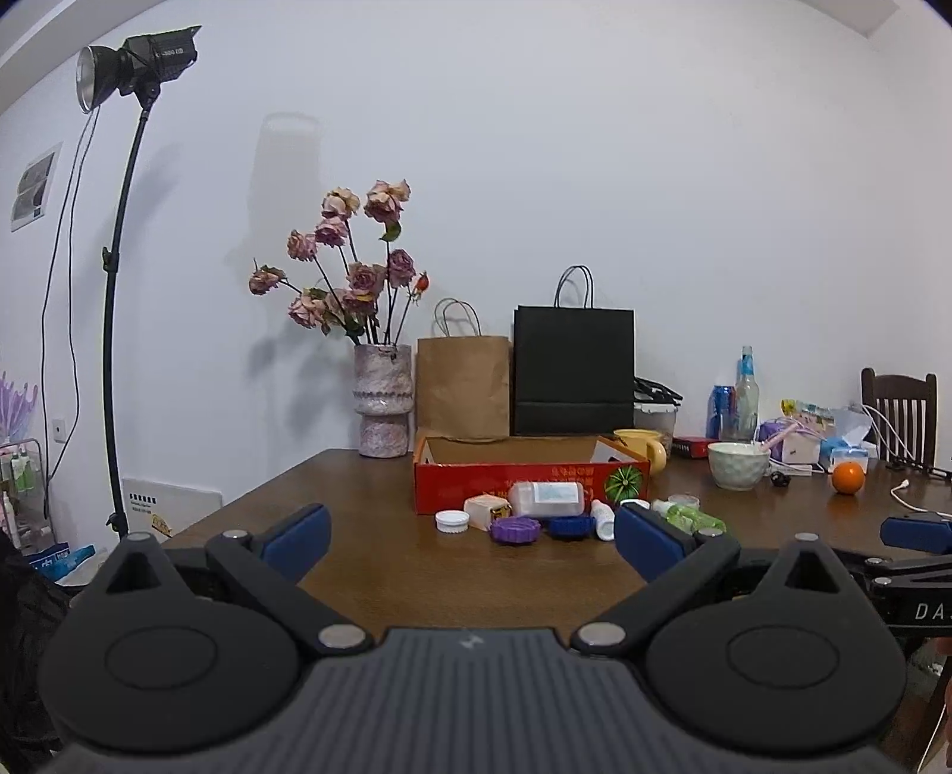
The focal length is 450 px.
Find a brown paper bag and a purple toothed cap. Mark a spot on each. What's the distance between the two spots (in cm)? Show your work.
Brown paper bag: pixel (461, 372), depth ≈ 96.4 cm
Purple toothed cap: pixel (513, 527), depth ≈ 47.9 cm
Offset across the image ≈ 21.1 cm
Depth offset = 96.4 − 47.9 = 48.5 cm
Total distance = √(offset across the image² + depth offset²) = √(21.1² + 48.5²) = 52.9 cm
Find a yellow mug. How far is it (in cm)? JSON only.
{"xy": [649, 442], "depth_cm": 76.5}
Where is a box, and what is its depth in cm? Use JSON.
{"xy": [451, 471], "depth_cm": 57.5}
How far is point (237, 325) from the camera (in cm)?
103.8
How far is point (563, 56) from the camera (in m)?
0.95
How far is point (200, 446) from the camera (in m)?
1.06
